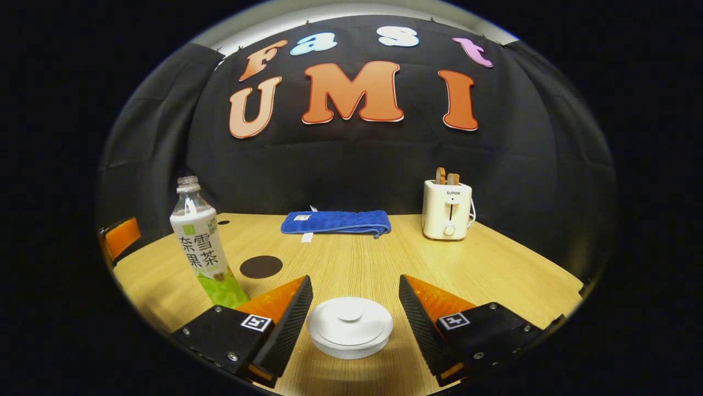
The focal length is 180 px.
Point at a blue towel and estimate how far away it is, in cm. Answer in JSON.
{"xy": [316, 221], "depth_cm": 55.6}
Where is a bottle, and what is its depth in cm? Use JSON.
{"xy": [221, 279], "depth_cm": 12.7}
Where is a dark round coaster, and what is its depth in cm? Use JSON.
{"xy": [260, 267], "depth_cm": 30.2}
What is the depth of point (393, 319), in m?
0.18
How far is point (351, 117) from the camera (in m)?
0.60
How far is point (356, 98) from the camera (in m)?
0.57
